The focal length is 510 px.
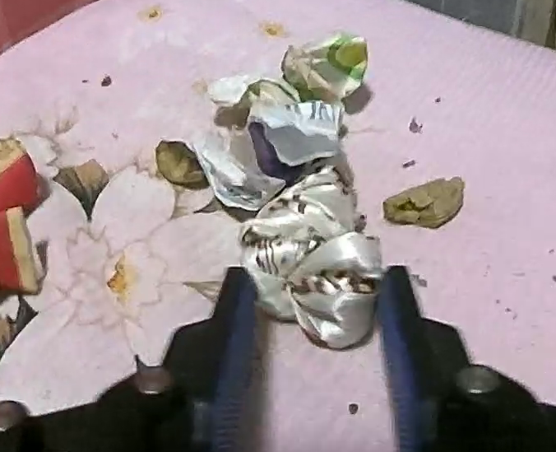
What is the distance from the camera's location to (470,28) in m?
0.23

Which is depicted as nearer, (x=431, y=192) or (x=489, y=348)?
(x=489, y=348)

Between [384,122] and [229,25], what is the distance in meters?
0.10

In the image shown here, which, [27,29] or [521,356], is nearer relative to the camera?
[521,356]

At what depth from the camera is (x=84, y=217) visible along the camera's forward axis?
167 mm

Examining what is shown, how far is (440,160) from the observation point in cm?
17.5

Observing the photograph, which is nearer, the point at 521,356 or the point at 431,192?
the point at 521,356

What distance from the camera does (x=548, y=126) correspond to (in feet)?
0.59

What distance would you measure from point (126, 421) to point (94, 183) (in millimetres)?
124

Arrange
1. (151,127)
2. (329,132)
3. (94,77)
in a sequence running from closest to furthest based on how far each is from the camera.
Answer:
(329,132)
(151,127)
(94,77)

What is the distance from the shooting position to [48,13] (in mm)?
296

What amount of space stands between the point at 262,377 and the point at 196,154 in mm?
88

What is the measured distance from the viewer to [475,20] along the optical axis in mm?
564

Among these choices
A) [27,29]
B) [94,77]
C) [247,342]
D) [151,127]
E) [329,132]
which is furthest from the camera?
[27,29]

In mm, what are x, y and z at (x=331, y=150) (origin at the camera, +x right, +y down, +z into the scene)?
(17, -23, 154)

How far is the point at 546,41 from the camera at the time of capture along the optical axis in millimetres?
535

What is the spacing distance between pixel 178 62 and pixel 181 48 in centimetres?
1.0

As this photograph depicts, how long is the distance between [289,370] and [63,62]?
197 mm

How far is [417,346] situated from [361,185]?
3.49 inches

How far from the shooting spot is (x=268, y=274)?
13.0 centimetres

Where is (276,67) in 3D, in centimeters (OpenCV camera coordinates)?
(-0.1, -7.0, 21.7)

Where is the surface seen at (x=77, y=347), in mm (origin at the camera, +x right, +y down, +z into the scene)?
(-56, 35, 131)

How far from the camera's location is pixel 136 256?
0.511 feet
